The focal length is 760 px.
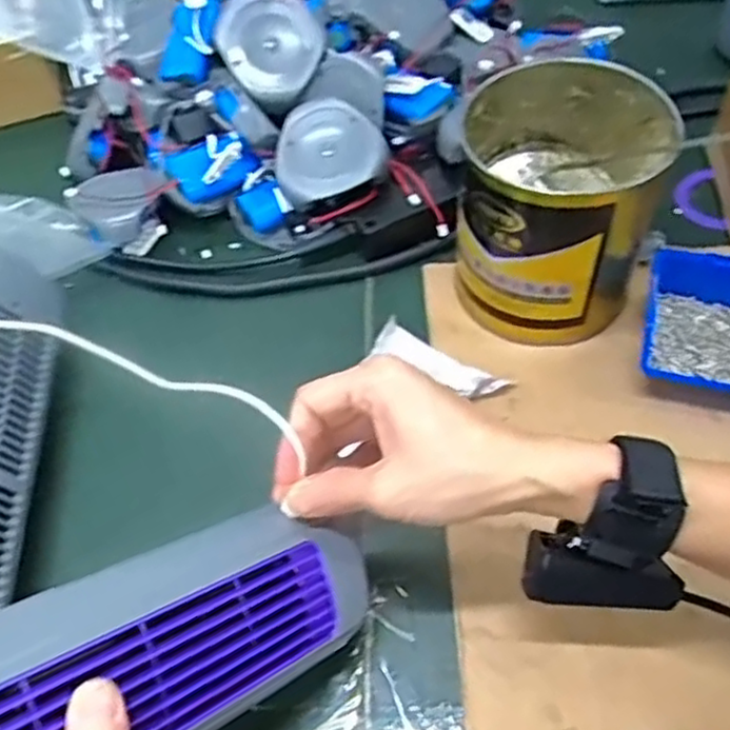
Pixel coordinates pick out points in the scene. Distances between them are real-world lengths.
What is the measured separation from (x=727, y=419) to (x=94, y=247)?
1.447 feet

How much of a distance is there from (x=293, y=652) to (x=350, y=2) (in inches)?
19.07

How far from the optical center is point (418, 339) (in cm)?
50.9

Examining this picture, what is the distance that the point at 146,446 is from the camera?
19.26 inches

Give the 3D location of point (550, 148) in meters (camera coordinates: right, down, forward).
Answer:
(0.123, -0.142, 0.527)

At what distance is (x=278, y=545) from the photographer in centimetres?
35.7

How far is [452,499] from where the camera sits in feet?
1.071

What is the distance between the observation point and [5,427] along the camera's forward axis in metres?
0.440

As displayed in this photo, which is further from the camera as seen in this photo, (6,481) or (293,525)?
(6,481)

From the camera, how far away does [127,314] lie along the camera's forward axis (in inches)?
21.95

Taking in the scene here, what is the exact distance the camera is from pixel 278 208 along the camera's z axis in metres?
0.568

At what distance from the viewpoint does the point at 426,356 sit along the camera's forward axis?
502mm

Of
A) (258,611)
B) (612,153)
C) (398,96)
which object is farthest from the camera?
(398,96)

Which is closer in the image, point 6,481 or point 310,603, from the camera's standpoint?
point 310,603

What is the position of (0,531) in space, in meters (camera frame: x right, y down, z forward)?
(-0.203, 0.093, 0.413)

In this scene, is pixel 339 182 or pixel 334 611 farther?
pixel 339 182

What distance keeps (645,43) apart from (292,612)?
0.661 meters

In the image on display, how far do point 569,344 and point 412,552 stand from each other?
17.3 cm

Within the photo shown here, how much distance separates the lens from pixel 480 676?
1.287ft

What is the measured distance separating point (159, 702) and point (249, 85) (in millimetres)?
432

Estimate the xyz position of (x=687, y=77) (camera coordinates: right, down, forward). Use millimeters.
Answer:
(288, -255, 722)

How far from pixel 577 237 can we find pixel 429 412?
0.585 feet

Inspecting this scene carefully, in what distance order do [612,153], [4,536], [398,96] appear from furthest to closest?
[398,96]
[612,153]
[4,536]
